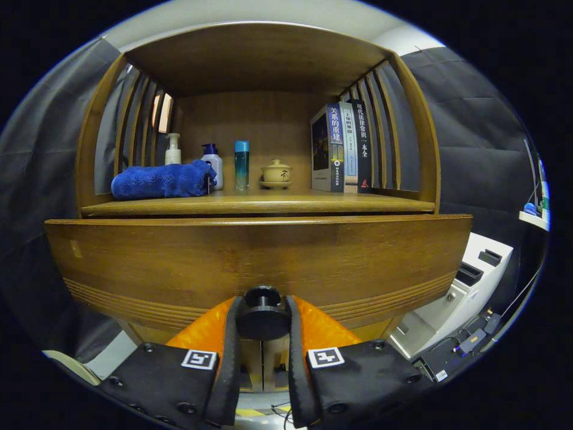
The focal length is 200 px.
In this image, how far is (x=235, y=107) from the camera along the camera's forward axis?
506 mm

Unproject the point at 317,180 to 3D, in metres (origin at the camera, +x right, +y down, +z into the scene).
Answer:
(0.087, -0.107, 0.523)

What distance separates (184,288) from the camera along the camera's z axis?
14.7cm

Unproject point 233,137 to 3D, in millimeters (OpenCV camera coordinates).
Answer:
(-151, -269, 526)

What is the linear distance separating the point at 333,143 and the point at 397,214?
0.250 metres

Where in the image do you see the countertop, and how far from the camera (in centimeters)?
(259, 205), 20.5 centimeters

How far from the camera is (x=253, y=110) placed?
0.518 metres

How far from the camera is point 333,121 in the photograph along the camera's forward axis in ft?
1.305

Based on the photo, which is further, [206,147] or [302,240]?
[206,147]

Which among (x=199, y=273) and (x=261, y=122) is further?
(x=261, y=122)

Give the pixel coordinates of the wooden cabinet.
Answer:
[259,60]

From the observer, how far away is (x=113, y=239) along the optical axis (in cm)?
12.9

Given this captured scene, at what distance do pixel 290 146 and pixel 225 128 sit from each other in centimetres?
20.8

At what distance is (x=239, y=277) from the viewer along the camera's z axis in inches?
5.98

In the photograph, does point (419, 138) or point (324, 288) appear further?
point (419, 138)

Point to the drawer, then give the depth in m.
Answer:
[259, 263], 0.152 m

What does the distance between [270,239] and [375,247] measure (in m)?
0.098

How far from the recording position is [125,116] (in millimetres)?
233

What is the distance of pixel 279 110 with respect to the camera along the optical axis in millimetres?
531

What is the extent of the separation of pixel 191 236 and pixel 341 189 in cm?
36.0
